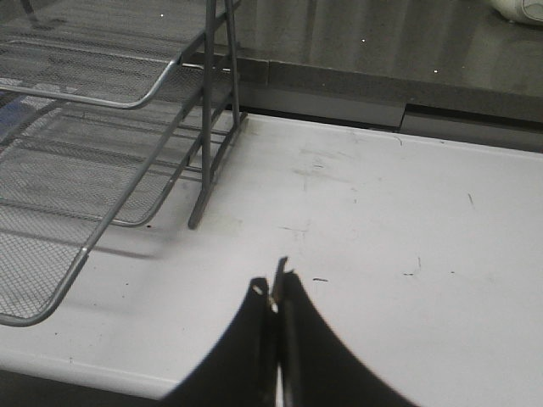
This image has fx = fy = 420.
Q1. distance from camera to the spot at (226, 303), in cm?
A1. 40.0 cm

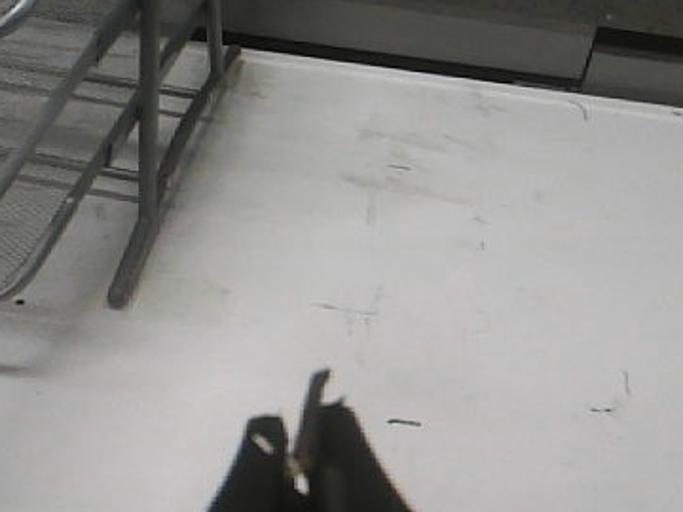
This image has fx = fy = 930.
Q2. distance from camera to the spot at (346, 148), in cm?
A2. 60.6 cm

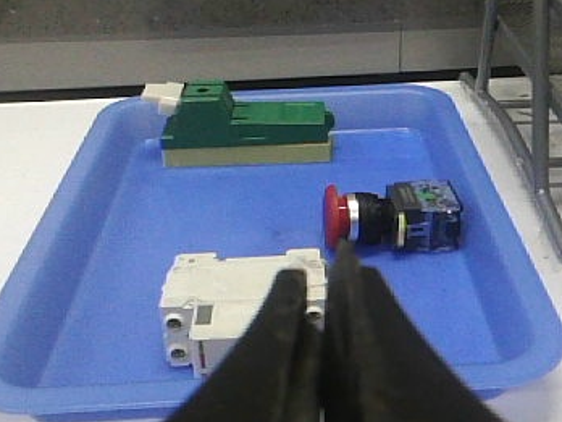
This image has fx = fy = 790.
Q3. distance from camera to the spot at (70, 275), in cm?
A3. 44.3 cm

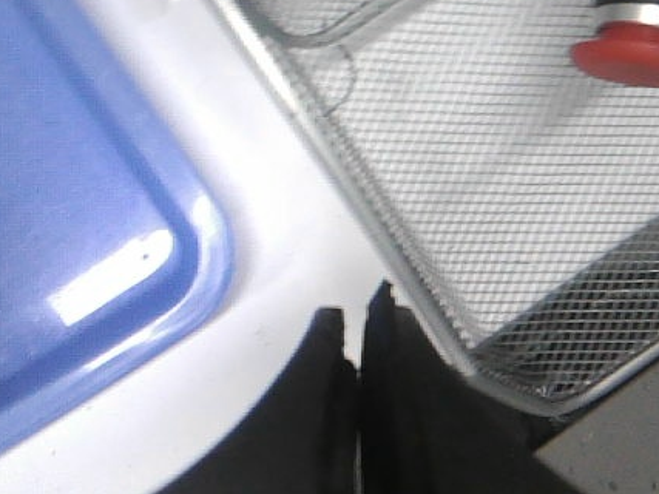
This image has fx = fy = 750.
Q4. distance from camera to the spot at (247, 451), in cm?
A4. 8.1 cm

